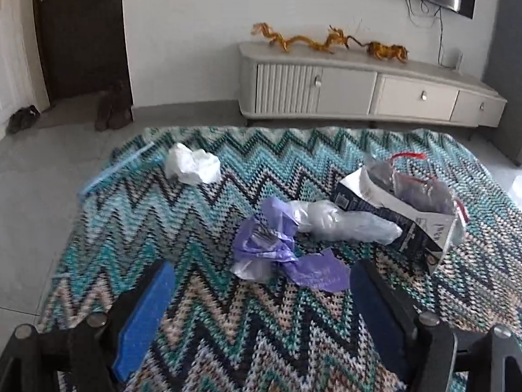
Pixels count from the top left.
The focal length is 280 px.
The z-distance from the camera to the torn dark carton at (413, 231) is 23.4 cm.
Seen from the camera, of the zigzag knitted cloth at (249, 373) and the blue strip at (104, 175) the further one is the blue strip.
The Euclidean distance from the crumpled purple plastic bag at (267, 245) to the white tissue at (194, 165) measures 13.5 cm.
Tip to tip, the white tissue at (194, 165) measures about 6.4 cm.
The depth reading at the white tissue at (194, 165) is 29.6 cm.
